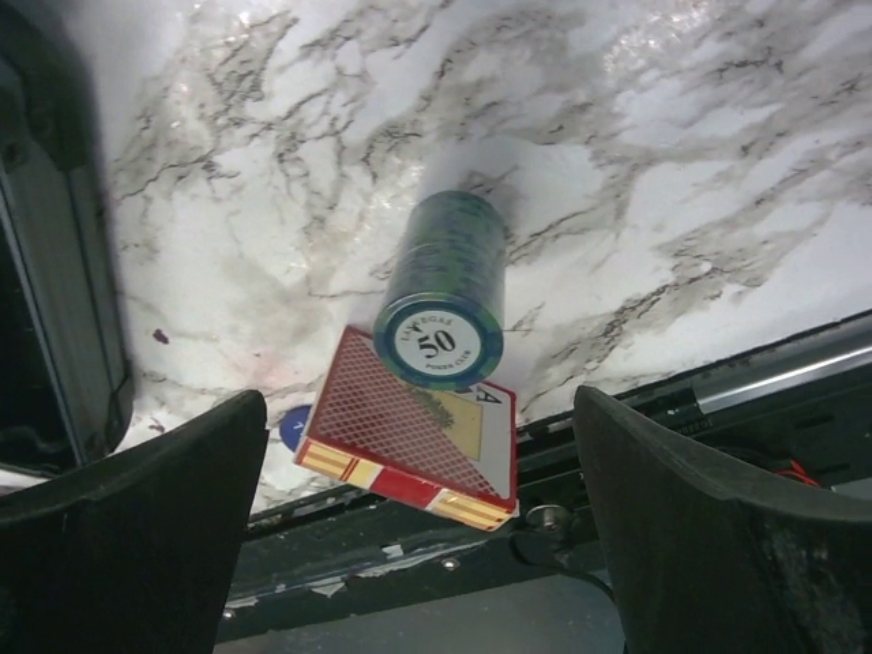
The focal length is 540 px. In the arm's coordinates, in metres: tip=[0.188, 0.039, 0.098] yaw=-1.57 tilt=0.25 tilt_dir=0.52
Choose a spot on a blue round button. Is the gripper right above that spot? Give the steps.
Blue round button: at (292, 425)
Where the gripper would land: (429, 353)
Gap right in the picture: about -0.090 m
Gap up in the picture: about -0.116 m
Picture right, in the arm's axes = (cos(yaw), sin(yaw)) = (cos(-1.57), sin(-1.57)) = (0.001, -1.000)
Picture up, in the arm's axes = (-sin(yaw), cos(yaw)) = (1.000, 0.001)
Move = gap right * picture right + gap up * picture up = -0.090 * (0.001, -1.000) + (-0.116) * (1.000, 0.001) = (-0.116, 0.090) m
Goal = tip + move = (0.188, 0.039) + (-0.116, 0.090) = (0.072, 0.129) m
Length of the move = sqrt((-0.116)^2 + 0.090^2) = 0.147 m
Lined up (within 0.02 m)? 0.147 >= 0.02, so no
